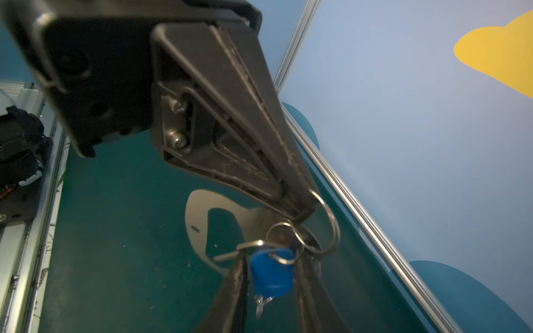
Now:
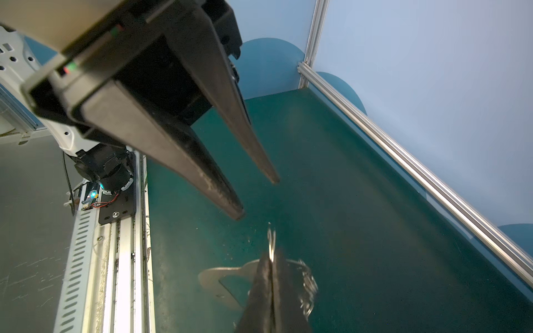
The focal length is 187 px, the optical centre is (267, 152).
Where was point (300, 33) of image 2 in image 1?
[272, 63]
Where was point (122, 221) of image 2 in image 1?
[9, 227]
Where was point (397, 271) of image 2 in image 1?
[332, 301]
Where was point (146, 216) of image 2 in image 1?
[52, 225]
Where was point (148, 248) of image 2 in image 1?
[44, 269]
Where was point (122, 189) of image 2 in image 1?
[21, 184]
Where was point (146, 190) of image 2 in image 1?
[59, 189]
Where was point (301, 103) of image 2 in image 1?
hidden
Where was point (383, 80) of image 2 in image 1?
[336, 123]
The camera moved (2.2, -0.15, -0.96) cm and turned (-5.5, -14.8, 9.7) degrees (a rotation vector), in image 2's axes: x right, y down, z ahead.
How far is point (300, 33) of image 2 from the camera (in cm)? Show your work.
Same point in image 1: (272, 63)
Lens distortion: small, but non-square pixels can throw off triangulation
Depth by eye ≈ 78.2 cm
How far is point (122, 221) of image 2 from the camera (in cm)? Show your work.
Same point in image 1: (9, 227)
Lens distortion: small
Without the rotation = (9, 227) rotated by (5.5, 14.8, -9.7) degrees = (129, 220)
Disparity in x = 129 - 122 = 7 px, too small to triangulate
Depth by eye ≈ 43.4 cm
